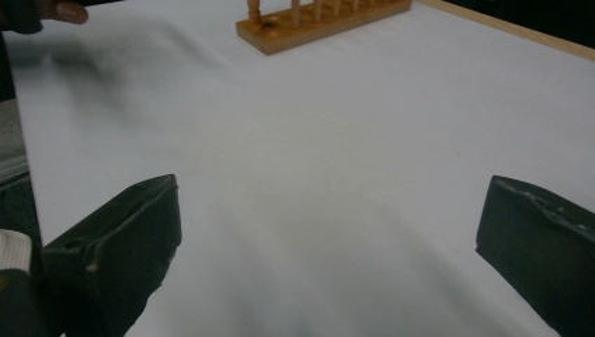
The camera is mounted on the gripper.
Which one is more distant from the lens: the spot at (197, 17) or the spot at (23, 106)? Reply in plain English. I'd go with the spot at (197, 17).
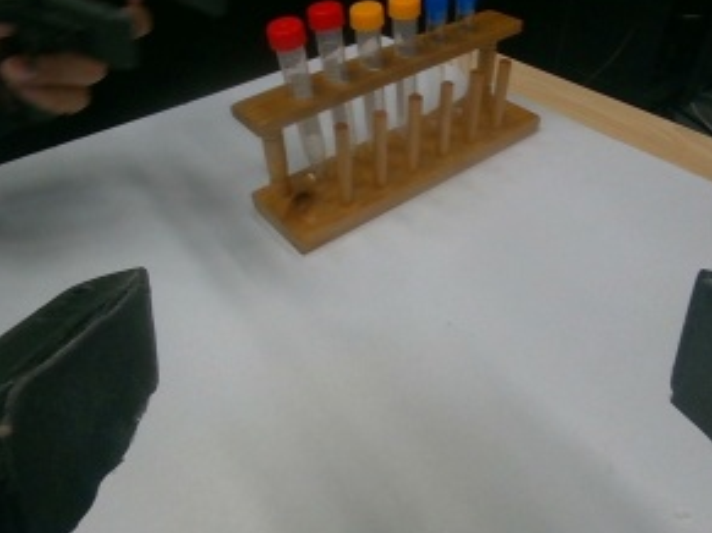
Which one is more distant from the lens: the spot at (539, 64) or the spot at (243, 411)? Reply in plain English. I'd go with the spot at (539, 64).
